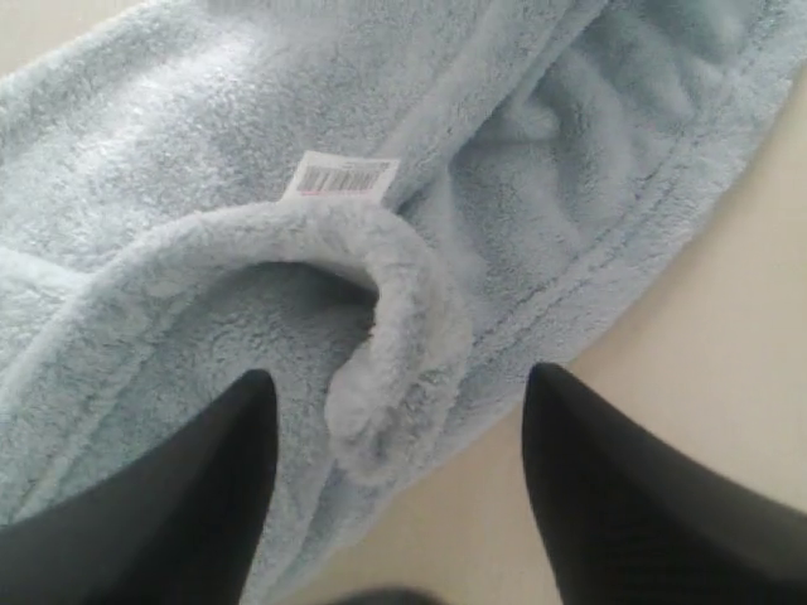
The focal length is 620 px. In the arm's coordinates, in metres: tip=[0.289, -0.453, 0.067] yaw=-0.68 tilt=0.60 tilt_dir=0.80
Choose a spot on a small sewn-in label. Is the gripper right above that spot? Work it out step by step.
Small sewn-in label: at (323, 175)
Where the gripper would land: (402, 438)
Error right in the picture ~ -0.022 m
Error up in the picture ~ 0.078 m
Picture right, in the arm's axes = (cos(yaw), sin(yaw)) = (cos(-0.68), sin(-0.68)) = (0.778, -0.629)
Picture up, in the arm's axes = (-sin(yaw), cos(yaw)) = (0.629, 0.778)
Move = error right * picture right + error up * picture up = -0.022 * (0.778, -0.629) + 0.078 * (0.629, 0.778) = (0.032, 0.075) m
Goal = tip + move = (0.289, -0.453) + (0.032, 0.075) = (0.321, -0.378) m
Distance to move = sqrt(0.032**2 + 0.075**2) = 0.082 m
Lined up (within 0.02 m)? 0.082 >= 0.02, so no
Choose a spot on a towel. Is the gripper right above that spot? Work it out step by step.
Towel: at (568, 138)
Where the gripper would land: (402, 438)
Error right in the picture ~ 0.062 m
Error up in the picture ~ 0.102 m
Picture right, in the arm's axes = (cos(yaw), sin(yaw)) = (cos(-0.68), sin(-0.68)) = (0.778, -0.629)
Picture up, in the arm's axes = (-sin(yaw), cos(yaw)) = (0.629, 0.778)
Move = error right * picture right + error up * picture up = 0.062 * (0.778, -0.629) + 0.102 * (0.629, 0.778) = (0.112, 0.040) m
Goal = tip + move = (0.289, -0.453) + (0.112, 0.040) = (0.401, -0.413) m
Distance to move = sqrt(0.112**2 + 0.040**2) = 0.119 m
Lined up (within 0.02 m)? 0.119 >= 0.02, so no
